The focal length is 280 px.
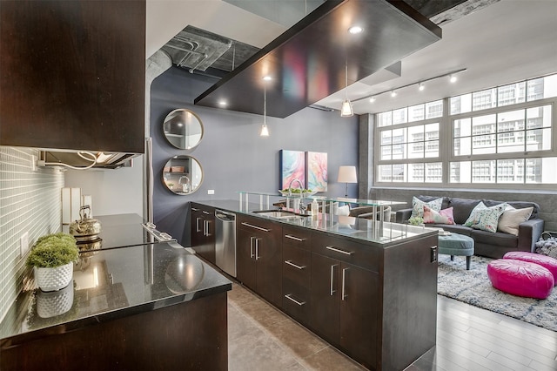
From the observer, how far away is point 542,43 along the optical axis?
378 centimetres

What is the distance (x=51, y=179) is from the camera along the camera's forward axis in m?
2.02

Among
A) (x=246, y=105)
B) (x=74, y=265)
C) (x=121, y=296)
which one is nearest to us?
(x=121, y=296)

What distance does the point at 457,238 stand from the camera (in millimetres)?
4055

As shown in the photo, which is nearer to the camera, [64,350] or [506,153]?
[64,350]

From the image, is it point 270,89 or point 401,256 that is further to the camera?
point 270,89

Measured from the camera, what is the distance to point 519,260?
11.4 feet

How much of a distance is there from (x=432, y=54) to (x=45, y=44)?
15.2 ft

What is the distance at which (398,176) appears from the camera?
7.41 metres

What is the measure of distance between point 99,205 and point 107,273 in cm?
241

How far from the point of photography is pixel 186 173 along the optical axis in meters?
4.85

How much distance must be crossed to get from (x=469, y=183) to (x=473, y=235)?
5.47 ft

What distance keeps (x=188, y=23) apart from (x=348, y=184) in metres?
5.96

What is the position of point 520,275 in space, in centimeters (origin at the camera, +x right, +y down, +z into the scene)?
(268, 100, 306)

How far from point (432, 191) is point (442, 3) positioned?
4.53 meters

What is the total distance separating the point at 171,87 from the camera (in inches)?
184

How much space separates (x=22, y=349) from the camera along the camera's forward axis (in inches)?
32.1

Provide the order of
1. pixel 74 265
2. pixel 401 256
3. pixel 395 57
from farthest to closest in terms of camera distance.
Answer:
1. pixel 395 57
2. pixel 401 256
3. pixel 74 265

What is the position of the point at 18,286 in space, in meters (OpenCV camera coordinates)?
(-0.99, 0.38, 1.06)

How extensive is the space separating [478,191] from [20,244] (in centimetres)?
693

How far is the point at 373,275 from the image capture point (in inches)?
72.4

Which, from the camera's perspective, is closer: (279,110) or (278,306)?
(278,306)

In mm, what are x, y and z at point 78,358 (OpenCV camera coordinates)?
(-663, 574, 920)
